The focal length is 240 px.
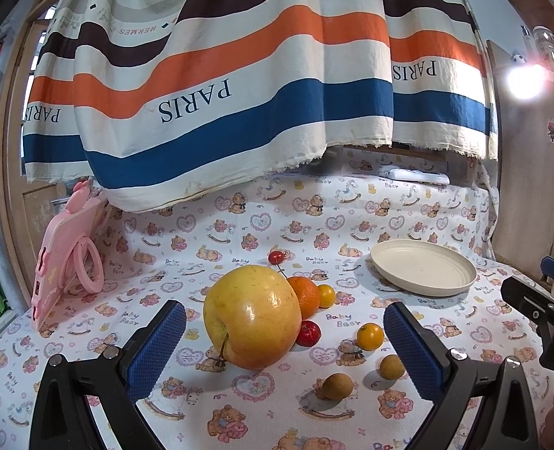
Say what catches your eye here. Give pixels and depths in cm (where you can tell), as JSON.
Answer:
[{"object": "worktop", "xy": [246, 438]}, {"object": "orange", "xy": [305, 297], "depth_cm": 23.7}, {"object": "pink case", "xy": [61, 270]}, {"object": "plate", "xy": [424, 272], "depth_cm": 33.2}, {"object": "big apple", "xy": [252, 318], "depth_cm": 15.6}]

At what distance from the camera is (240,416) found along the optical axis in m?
0.13

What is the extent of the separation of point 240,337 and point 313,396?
8.0 centimetres

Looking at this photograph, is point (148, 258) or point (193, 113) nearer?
point (193, 113)

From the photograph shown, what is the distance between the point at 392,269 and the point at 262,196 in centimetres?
25.0

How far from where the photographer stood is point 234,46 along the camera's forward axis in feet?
0.98

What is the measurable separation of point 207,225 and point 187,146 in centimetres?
14.3

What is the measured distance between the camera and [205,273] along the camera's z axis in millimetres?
363

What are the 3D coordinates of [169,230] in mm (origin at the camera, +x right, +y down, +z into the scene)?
(-192, 9, 391)

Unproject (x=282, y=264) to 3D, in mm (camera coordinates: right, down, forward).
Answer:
(9, 67, 396)

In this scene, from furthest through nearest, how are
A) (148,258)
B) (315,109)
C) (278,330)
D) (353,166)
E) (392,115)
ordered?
(353,166), (148,258), (392,115), (315,109), (278,330)

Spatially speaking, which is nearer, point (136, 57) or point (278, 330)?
point (278, 330)

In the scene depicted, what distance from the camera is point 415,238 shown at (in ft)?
1.45

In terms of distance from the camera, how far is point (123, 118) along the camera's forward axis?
1.026 ft

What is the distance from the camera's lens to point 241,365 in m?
0.16

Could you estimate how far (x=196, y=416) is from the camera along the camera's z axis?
0.416 ft

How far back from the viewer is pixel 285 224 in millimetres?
407

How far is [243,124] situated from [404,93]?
349 millimetres
